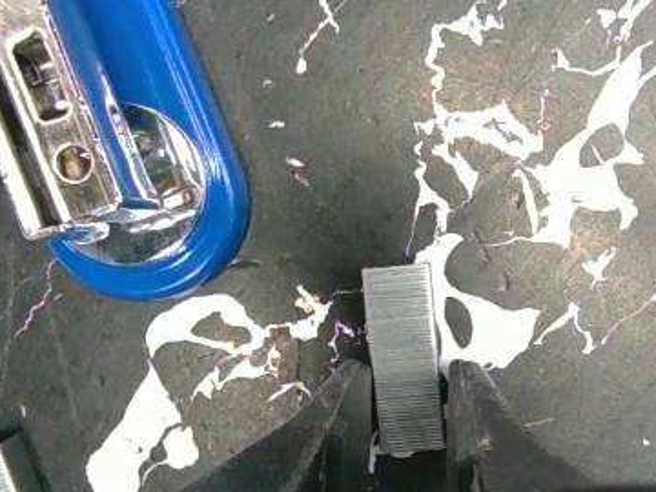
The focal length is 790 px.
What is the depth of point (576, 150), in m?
0.150
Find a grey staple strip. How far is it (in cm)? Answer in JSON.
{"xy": [399, 303], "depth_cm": 14.7}
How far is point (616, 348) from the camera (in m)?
0.154
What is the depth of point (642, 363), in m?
0.155
